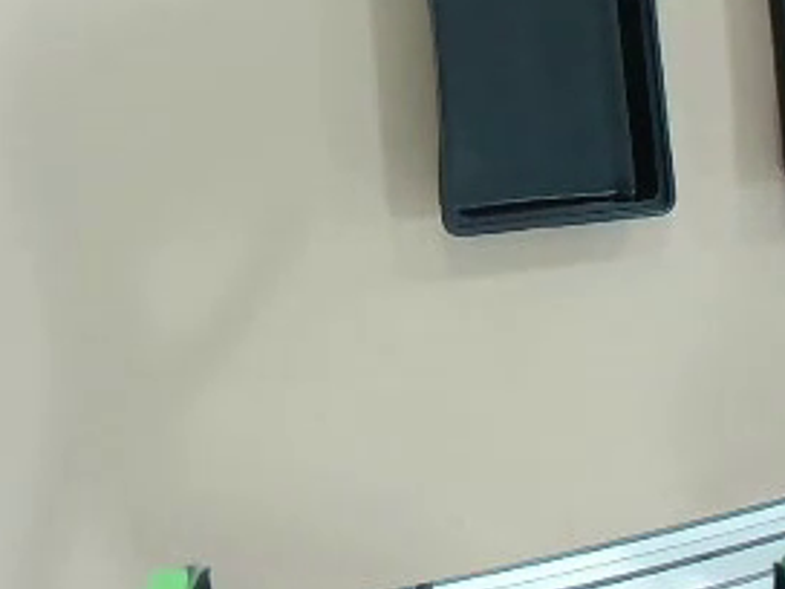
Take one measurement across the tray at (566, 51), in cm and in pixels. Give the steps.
Real size ≈ 12.7 cm
Edge pixels: (437, 63), (655, 44)
Apparent size = √((655 - 437)² + (63 - 44)²) = 219 px
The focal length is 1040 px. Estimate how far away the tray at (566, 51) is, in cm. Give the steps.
Distance = focal length · real size / apparent size = 1040 · 12.7 / 219 = 60.3 cm
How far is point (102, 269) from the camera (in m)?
0.521
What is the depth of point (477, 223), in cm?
55.5
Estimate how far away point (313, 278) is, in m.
0.558
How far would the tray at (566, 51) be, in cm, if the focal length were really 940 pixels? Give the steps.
Distance = focal length · real size / apparent size = 940 · 12.7 / 219 = 54.5 cm
